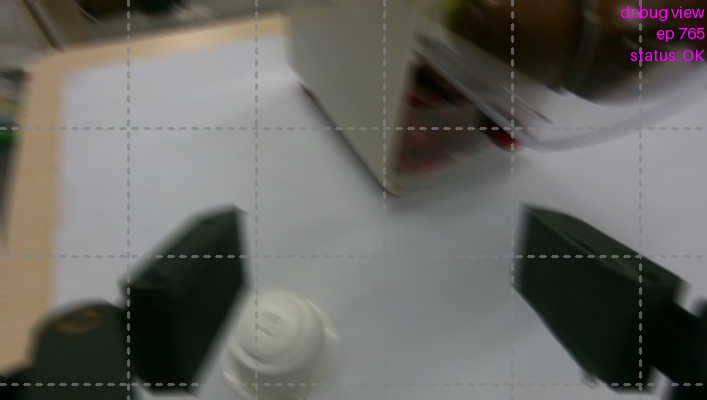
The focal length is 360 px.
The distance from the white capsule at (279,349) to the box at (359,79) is 145 mm.
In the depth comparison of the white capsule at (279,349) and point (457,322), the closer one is the white capsule at (279,349).
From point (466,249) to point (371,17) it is 140 mm.
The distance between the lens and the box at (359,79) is 204 mm.
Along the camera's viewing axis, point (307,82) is 281 mm out.
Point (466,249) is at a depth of 220 mm.
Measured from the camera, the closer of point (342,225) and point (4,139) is point (342,225).
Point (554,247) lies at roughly 82 mm from the camera.
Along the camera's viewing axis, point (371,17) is 173 mm out.
